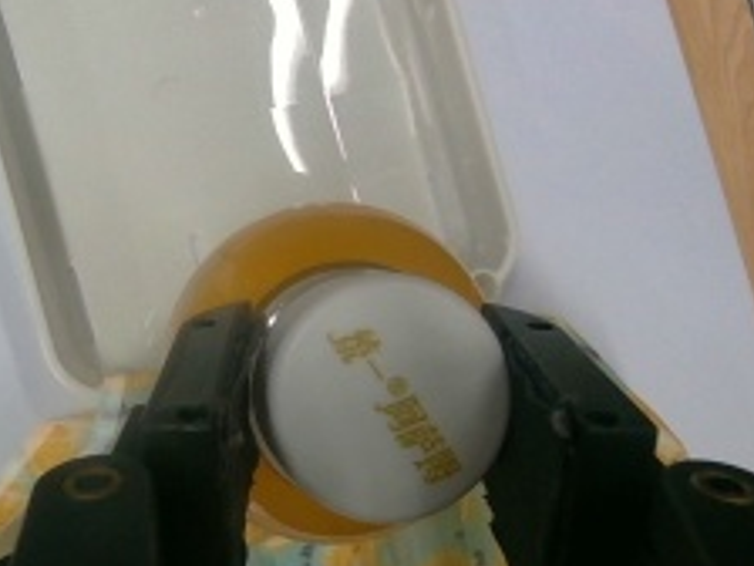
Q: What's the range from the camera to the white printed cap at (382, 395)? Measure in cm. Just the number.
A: 9.3
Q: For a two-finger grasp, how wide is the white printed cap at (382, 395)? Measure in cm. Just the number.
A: 3.2
